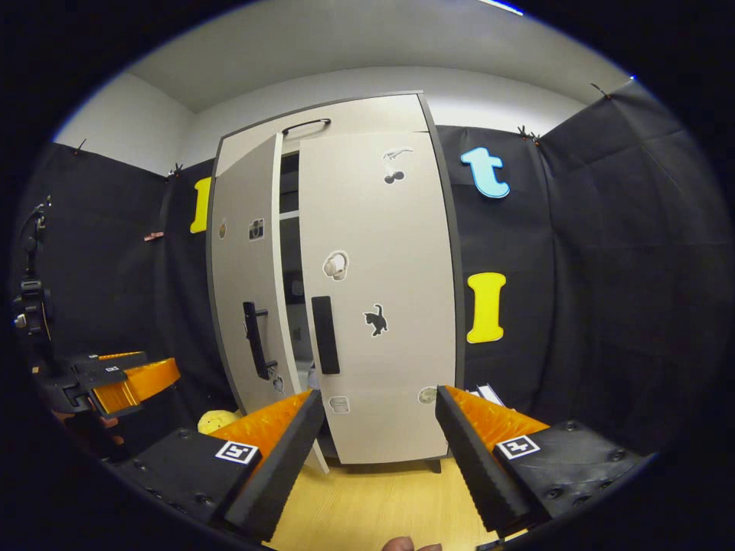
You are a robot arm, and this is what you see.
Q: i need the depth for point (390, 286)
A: 40 centimetres.
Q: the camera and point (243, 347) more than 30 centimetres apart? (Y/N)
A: Y.
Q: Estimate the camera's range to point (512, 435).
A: 7 centimetres.
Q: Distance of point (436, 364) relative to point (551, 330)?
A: 85 centimetres.
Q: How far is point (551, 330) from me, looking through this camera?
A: 85 centimetres.
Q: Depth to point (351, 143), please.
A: 40 centimetres.
